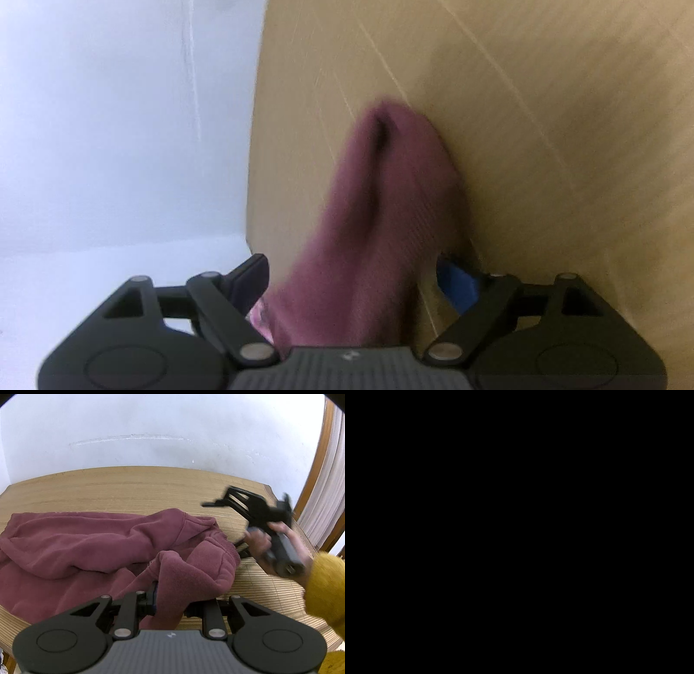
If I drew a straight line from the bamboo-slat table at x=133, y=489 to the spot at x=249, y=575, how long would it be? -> Approx. 46.1 cm
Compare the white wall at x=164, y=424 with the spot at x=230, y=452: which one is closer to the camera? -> The white wall at x=164, y=424
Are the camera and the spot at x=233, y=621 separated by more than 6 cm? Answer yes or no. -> Yes
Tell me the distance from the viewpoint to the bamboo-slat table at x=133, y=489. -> Approx. 54.0 cm
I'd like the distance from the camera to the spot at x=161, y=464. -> Approx. 73.5 cm
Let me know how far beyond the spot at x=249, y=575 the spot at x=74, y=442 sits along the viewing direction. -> Approx. 25.0 cm
